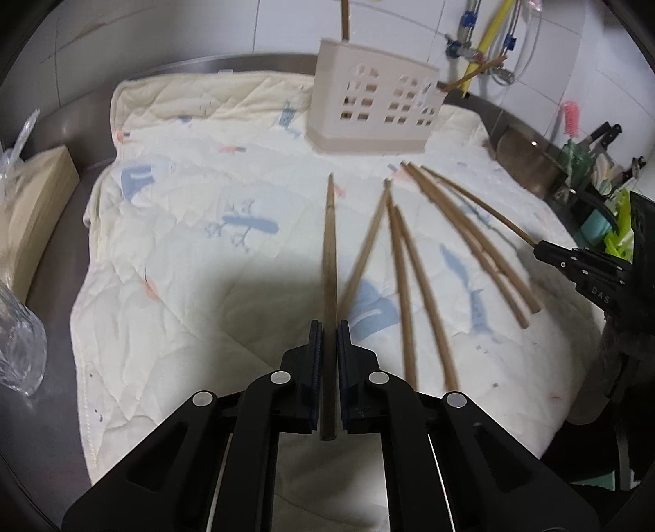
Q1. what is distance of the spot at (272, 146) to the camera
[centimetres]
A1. 28.1 cm

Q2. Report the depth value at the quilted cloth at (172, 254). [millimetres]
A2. 163 mm

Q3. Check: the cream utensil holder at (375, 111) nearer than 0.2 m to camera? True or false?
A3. false

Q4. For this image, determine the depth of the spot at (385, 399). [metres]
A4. 0.067 m

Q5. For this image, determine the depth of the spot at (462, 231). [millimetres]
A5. 236 mm

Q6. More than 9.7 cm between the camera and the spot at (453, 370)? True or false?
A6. true

